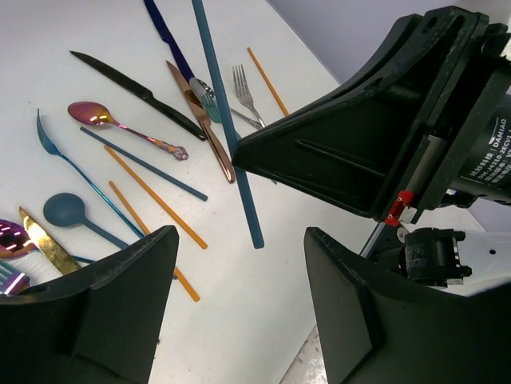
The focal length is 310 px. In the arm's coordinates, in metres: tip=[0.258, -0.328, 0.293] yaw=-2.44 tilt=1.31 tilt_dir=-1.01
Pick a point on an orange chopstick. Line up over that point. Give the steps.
Orange chopstick: pixel (130, 171)
Spot straight below the gripper: (151, 288)
Gap right in the image ≈ -0.044 m
Gap up in the image ≈ 0.143 m
Image right, in the arm's axes = (cos(yaw), sin(yaw)) = (cos(-2.44), sin(-2.44)) = (-0.764, -0.645)
Image up, in the arm's axes = (-sin(yaw), cos(yaw)) = (0.645, -0.764)
Move = gap right × image right + gap up × image up = -0.044 × (-0.764, -0.645) + 0.143 × (0.645, -0.764) = (0.126, -0.081) m
Target = tip + move = (0.258, -0.328) + (0.126, -0.081) = (0.384, -0.409) m
Length of the move = √(0.126² + (-0.081)²) = 0.150 m
Lined up before the move (within 0.02 m)? 0.150 ≥ 0.02, so no
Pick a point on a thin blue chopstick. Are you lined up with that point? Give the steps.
Thin blue chopstick: pixel (258, 242)
Spot straight below the gripper: (151, 288)
Gap right in the image ≈ 0.026 m
Gap up in the image ≈ 0.006 m
Image right, in the arm's axes = (cos(yaw), sin(yaw)) = (cos(-2.44), sin(-2.44)) = (-0.764, -0.645)
Image up, in the arm's axes = (-sin(yaw), cos(yaw)) = (0.645, -0.764)
Move = gap right × image right + gap up × image up = 0.026 × (-0.764, -0.645) + 0.006 × (0.645, -0.764) = (-0.016, -0.021) m
Target = tip + move = (0.258, -0.328) + (-0.016, -0.021) = (0.242, -0.349) m
Length of the move = √((-0.016)² + (-0.021)²) = 0.026 m
Lined up (within 0.02 m)? 0.026 ≥ 0.02, so no
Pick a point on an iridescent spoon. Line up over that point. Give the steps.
Iridescent spoon: pixel (91, 114)
Spot straight below the gripper: (151, 288)
Gap right in the image ≈ -0.103 m
Gap up in the image ≈ 0.207 m
Image right, in the arm's axes = (cos(yaw), sin(yaw)) = (cos(-2.44), sin(-2.44)) = (-0.764, -0.645)
Image up, in the arm's axes = (-sin(yaw), cos(yaw)) = (0.645, -0.764)
Move = gap right × image right + gap up × image up = -0.103 × (-0.764, -0.645) + 0.207 × (0.645, -0.764) = (0.212, -0.092) m
Target = tip + move = (0.258, -0.328) + (0.212, -0.092) = (0.470, -0.420) m
Length of the move = √(0.212² + (-0.092)²) = 0.231 m
Lined up before the move (within 0.02 m)? 0.231 ≥ 0.02, so no
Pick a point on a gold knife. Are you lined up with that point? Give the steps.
Gold knife: pixel (187, 94)
Spot straight below the gripper: (151, 288)
Gap right in the image ≈ 0.016 m
Gap up in the image ≈ 0.284 m
Image right, in the arm's axes = (cos(yaw), sin(yaw)) = (cos(-2.44), sin(-2.44)) = (-0.764, -0.645)
Image up, in the arm's axes = (-sin(yaw), cos(yaw)) = (0.645, -0.764)
Move = gap right × image right + gap up × image up = 0.016 × (-0.764, -0.645) + 0.284 × (0.645, -0.764) = (0.171, -0.227) m
Target = tip + move = (0.258, -0.328) + (0.171, -0.227) = (0.429, -0.555) m
Length of the move = √(0.171² + (-0.227)²) = 0.284 m
Lined up (within 0.02 m)? 0.284 ≥ 0.02, so no
